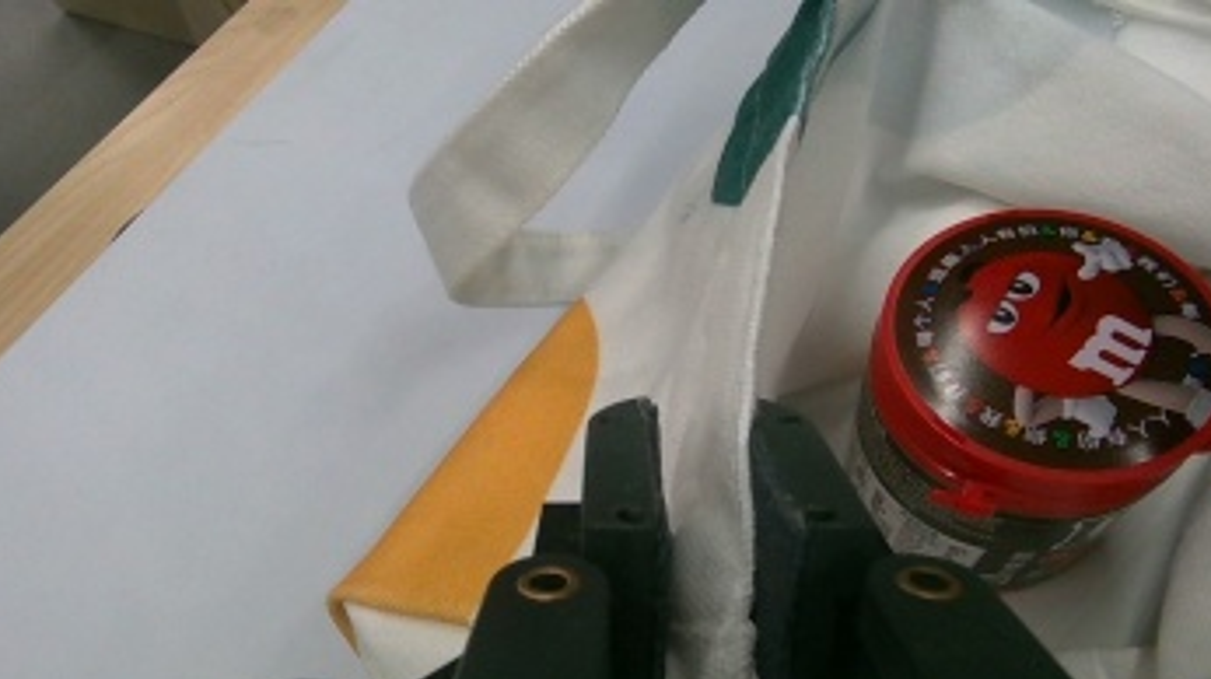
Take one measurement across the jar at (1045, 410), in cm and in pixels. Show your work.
Actual size: about 6.3 cm
Endpoints: (921, 251), (1121, 507)
Size in pixels = sqrt((1121 - 921)^2 + (507 - 251)^2) = 325 px
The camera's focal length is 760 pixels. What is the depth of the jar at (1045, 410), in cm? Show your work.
Distance = focal length * actual size / size in pixels = 760 * 6.3 / 325 = 14.7 cm
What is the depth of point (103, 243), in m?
0.347
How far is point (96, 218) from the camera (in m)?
0.356
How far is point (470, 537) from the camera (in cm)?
16.9
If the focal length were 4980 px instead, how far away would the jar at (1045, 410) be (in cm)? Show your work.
Distance = focal length * actual size / size in pixels = 4980 * 6.3 / 325 = 96.5 cm
